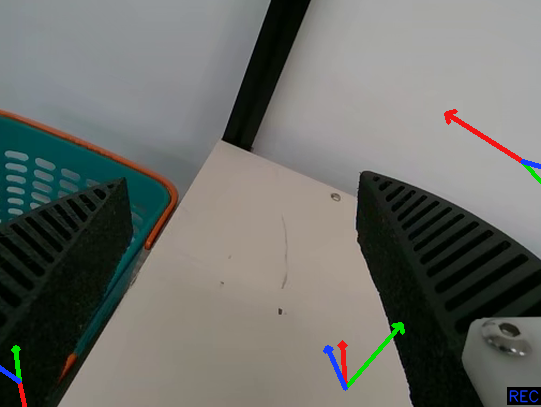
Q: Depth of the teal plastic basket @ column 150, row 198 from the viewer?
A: 52.1 cm.
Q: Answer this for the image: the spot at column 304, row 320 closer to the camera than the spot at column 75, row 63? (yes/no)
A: Yes.
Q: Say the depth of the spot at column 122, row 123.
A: 61.5 cm.
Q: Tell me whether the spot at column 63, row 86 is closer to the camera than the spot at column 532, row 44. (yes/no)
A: No.
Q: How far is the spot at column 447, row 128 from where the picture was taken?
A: 53.1 cm.
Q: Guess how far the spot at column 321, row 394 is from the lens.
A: 34.4 cm.
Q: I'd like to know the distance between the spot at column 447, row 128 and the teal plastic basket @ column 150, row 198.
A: 38.8 cm.
